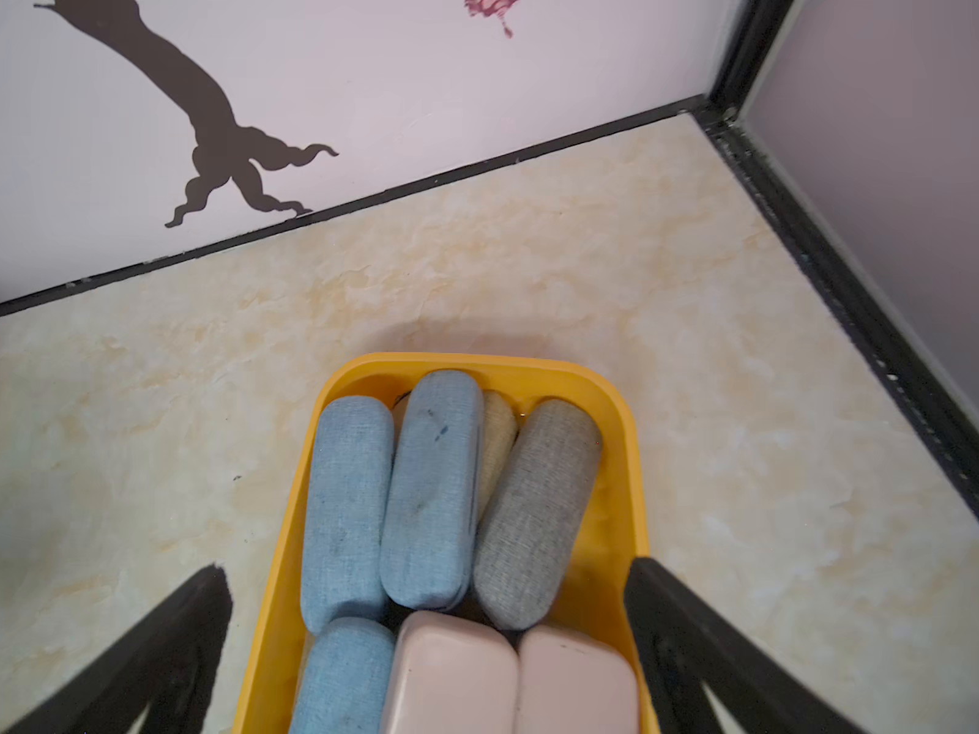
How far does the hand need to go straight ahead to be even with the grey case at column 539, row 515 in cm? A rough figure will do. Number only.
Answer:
15
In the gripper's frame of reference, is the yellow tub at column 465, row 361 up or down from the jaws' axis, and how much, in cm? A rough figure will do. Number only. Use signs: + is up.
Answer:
-7
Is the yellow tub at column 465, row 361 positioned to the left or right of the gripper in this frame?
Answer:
right
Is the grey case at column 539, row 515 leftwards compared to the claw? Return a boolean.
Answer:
False
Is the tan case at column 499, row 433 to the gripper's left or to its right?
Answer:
right
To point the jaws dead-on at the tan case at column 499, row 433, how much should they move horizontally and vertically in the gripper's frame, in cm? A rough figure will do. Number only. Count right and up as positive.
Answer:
(6, -12)
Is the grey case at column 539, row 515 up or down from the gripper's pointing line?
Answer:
down
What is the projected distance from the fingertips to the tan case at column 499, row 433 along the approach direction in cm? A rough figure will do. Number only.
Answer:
22
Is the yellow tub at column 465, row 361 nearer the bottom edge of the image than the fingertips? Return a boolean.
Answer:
False
